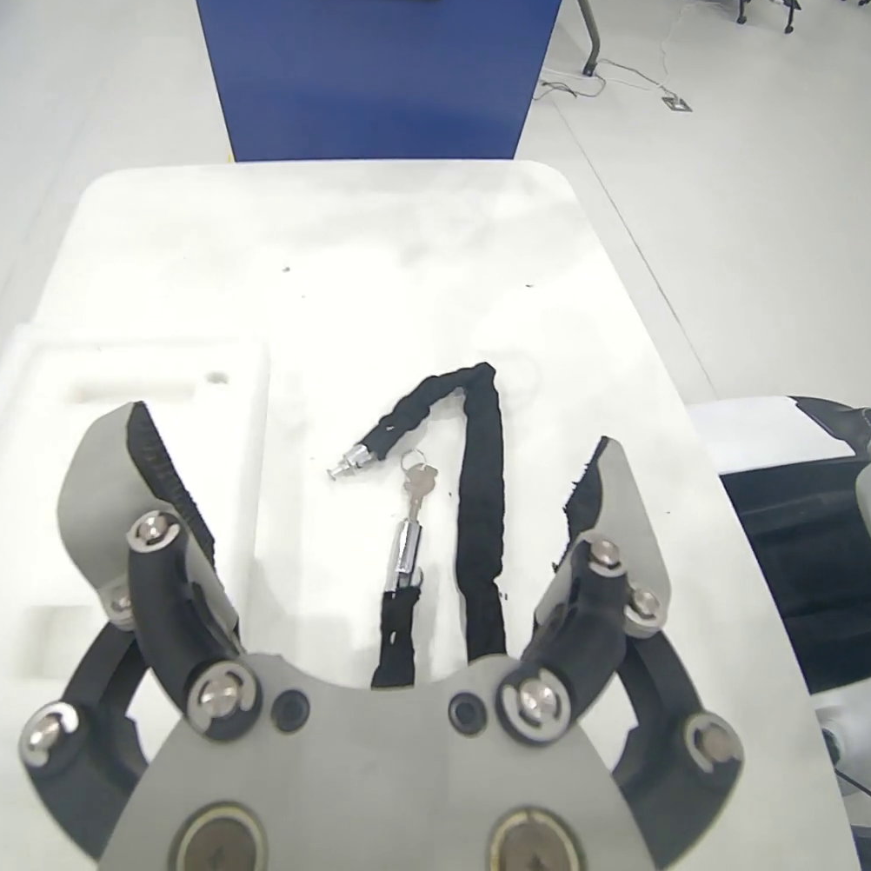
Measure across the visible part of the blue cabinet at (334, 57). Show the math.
Physical span ≈ 40.3 cm
Endpoints: (209, 57), (544, 57)
Span in the image = 544 − 209 = 335 px
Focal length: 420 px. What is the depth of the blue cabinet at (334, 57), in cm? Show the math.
Distance = focal length × physical span / span in the image = 420 × 40.3 / 335 = 50.5 cm
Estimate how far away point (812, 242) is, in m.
1.518
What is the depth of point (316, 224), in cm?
46.8
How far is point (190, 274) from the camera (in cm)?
42.3
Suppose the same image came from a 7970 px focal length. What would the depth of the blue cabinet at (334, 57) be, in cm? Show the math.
Distance = focal length × physical span / span in the image = 7970 × 40.3 / 335 = 958.8 cm
